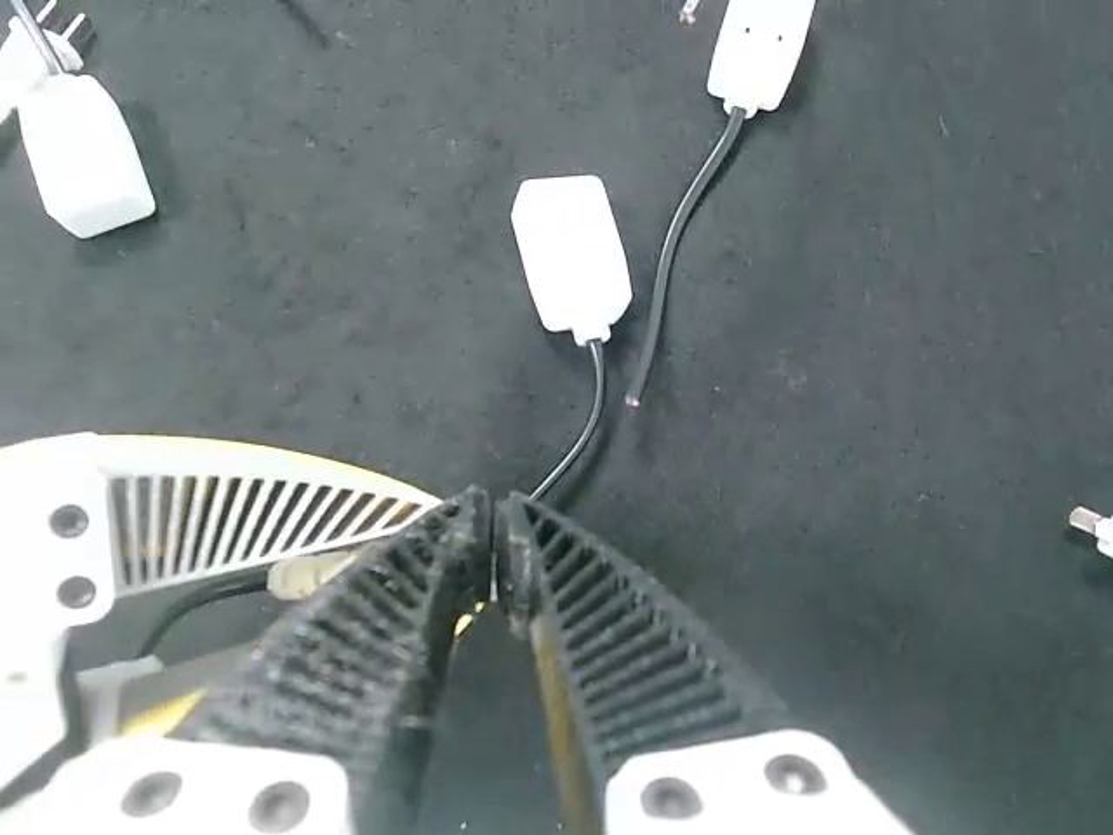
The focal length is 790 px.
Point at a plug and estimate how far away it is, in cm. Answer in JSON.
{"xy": [562, 218], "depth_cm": 25.4}
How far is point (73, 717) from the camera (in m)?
0.124
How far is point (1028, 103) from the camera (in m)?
0.288
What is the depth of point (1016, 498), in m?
0.253
